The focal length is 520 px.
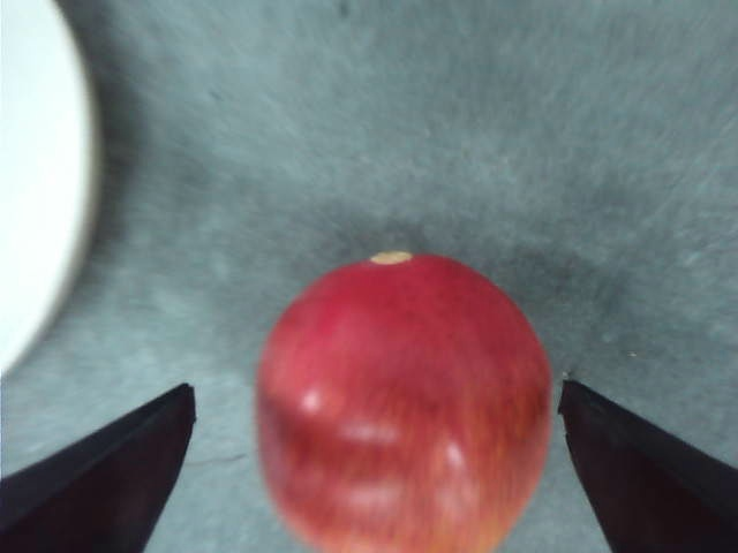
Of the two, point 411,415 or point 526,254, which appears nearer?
point 411,415

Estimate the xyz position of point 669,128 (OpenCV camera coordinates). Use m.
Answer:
(0.095, -0.048, 0.171)

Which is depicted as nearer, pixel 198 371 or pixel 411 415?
pixel 411 415

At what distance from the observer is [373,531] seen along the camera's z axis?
0.109 m

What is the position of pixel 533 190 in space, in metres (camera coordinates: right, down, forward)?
(0.052, -0.028, 0.176)

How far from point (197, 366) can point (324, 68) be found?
116mm

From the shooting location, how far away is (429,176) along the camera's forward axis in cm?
18.0

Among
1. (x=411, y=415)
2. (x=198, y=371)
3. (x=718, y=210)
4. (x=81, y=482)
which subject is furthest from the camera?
(x=198, y=371)

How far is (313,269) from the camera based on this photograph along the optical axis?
18.4 centimetres

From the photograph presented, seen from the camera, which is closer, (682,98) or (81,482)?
(81,482)

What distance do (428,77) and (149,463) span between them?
146 mm

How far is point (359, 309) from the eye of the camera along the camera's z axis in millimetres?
117

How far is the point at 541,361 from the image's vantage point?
0.127m

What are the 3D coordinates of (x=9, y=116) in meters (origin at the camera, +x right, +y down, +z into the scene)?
(-0.141, -0.060, 0.199)

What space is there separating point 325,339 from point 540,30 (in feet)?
0.434

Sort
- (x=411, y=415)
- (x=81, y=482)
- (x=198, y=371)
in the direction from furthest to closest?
(x=198, y=371) → (x=411, y=415) → (x=81, y=482)

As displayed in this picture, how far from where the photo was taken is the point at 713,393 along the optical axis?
16.7 centimetres

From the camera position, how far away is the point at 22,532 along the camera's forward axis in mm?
68

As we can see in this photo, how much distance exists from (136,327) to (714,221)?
7.93 inches

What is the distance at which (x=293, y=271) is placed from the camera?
18.5cm

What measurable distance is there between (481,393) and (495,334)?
0.015m

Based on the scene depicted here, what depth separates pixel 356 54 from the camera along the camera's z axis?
0.605 feet

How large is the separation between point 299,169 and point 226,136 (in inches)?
1.18
